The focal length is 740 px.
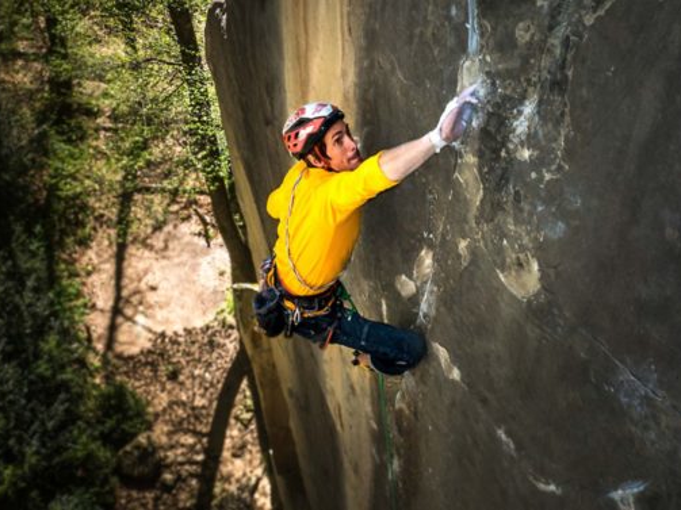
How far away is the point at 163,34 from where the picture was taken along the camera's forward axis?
6.13 metres

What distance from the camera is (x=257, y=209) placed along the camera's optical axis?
238 inches

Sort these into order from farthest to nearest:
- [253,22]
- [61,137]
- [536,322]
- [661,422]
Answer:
[61,137], [253,22], [536,322], [661,422]

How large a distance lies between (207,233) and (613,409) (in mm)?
6190

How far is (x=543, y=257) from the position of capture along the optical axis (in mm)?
2445

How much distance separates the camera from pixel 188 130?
6.67 meters

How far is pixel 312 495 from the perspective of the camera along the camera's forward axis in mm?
7202

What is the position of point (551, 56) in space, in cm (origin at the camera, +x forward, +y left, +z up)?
(225, -63, 60)

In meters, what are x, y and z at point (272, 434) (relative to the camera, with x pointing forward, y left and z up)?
(8.91, 0.82, -2.18)

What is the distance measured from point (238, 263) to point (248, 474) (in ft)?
14.2

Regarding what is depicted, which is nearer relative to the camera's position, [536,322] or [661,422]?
[661,422]

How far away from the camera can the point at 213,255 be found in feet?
42.1

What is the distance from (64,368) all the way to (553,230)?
30.3 feet

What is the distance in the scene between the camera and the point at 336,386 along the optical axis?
4.93 m

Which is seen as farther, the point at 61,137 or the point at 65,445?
the point at 61,137

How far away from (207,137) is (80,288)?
687cm

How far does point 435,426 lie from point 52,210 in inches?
429

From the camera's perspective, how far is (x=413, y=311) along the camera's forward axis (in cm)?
347

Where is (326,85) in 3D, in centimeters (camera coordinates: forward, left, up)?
(389, 7, 89)

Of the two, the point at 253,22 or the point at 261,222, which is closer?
the point at 253,22

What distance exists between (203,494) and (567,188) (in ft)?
31.9

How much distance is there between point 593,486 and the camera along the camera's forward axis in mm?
2462

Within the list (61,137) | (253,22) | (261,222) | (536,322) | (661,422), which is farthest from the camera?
(61,137)
